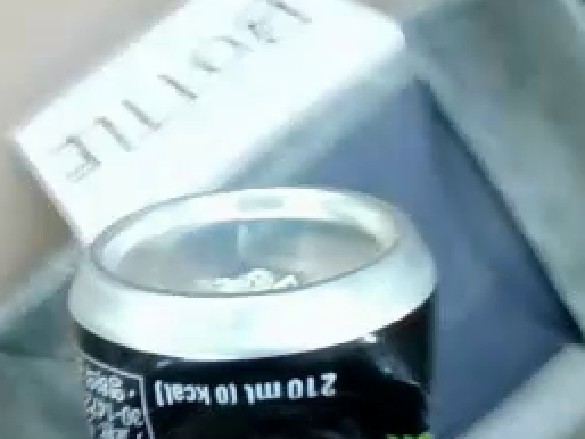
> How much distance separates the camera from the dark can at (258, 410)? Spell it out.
Ten centimetres.
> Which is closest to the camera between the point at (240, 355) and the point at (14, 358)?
The point at (240, 355).
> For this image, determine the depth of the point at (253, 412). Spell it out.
Ten centimetres.
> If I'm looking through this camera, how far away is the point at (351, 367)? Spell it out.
Ten centimetres.
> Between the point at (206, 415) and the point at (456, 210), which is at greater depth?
The point at (456, 210).
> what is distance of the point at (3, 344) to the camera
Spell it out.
Thirty centimetres.
